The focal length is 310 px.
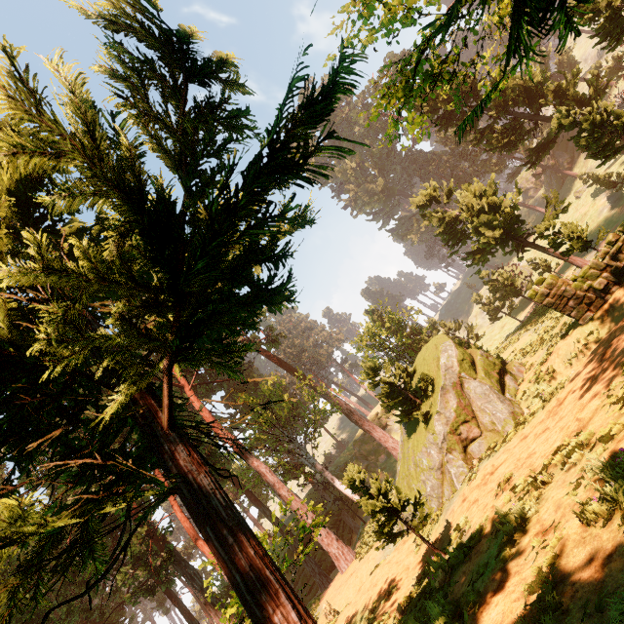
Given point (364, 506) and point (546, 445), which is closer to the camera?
point (546, 445)

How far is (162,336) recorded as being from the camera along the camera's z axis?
8.99 ft

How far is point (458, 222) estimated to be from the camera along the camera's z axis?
25938mm

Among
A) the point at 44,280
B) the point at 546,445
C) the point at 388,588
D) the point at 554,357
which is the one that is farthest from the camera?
the point at 554,357

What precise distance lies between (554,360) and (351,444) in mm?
44138

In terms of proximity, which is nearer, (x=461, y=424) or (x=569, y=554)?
(x=569, y=554)

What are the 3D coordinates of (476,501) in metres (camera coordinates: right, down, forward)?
(5.04, 5.81, 9.56)

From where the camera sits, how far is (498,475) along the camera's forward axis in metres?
9.44

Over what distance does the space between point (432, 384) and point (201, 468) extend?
14650 millimetres

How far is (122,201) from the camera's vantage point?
77.1 inches

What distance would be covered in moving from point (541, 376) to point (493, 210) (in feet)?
47.4

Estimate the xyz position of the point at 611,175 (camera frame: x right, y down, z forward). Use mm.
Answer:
(30675, -14016, 31922)

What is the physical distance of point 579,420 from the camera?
7.16 metres

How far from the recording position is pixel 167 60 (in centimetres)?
207

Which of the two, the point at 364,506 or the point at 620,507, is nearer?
the point at 620,507

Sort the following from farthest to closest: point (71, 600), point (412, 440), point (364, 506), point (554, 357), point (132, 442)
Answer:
point (132, 442) > point (412, 440) > point (554, 357) > point (364, 506) > point (71, 600)

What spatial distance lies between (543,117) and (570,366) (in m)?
27.7

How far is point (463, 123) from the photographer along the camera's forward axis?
2.23 m

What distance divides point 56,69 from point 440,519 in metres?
15.5

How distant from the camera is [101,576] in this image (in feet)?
7.68

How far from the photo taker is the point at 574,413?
7734 mm

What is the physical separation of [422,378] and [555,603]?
12774 mm

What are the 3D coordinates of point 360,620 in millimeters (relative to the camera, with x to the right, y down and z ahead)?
(1807, 11552, 11680)
